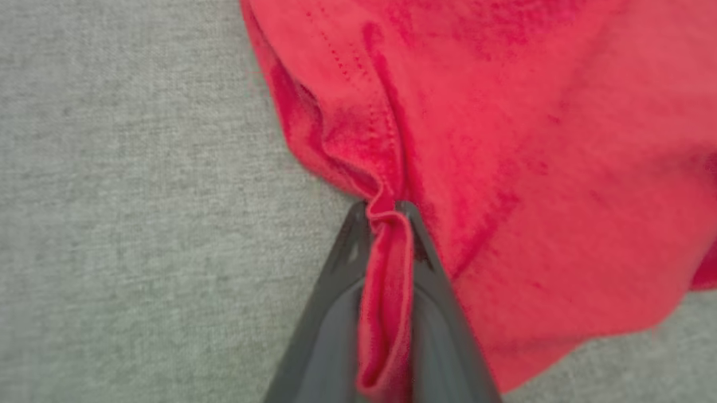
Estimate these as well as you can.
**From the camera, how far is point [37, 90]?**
4.2 inches

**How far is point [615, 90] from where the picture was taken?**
4.0 inches

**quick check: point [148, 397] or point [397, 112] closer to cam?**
point [148, 397]

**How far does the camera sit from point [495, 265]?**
3.6 inches

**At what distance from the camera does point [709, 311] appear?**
3.8 inches

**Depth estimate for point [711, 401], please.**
3.5 inches

